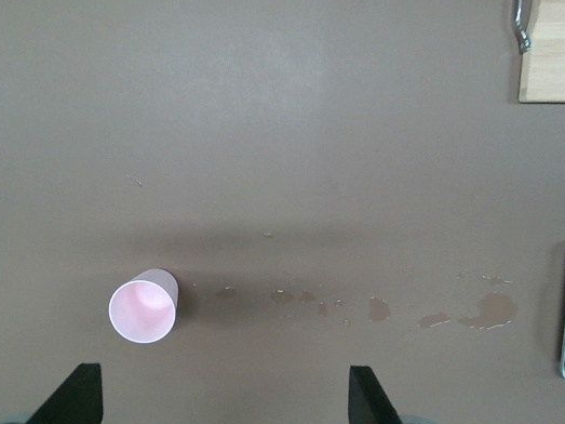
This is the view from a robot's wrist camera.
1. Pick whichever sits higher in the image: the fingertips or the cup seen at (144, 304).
The cup seen at (144, 304)
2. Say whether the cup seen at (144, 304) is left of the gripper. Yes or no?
Yes
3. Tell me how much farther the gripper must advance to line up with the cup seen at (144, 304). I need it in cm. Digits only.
39.0
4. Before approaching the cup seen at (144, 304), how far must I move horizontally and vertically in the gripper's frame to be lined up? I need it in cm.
left by 13.7; down by 9.0
